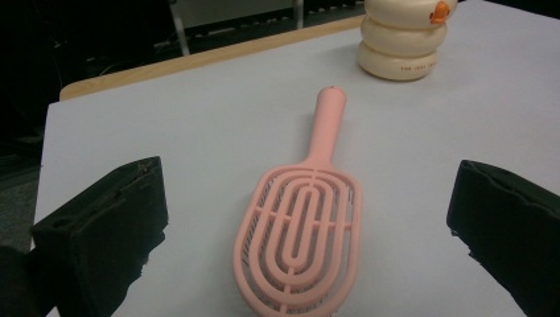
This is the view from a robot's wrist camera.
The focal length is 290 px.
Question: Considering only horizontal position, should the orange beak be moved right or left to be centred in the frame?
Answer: Left.

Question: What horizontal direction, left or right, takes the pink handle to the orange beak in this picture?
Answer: Right.

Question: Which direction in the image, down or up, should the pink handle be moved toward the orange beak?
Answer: Up.

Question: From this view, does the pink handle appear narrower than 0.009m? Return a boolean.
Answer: False

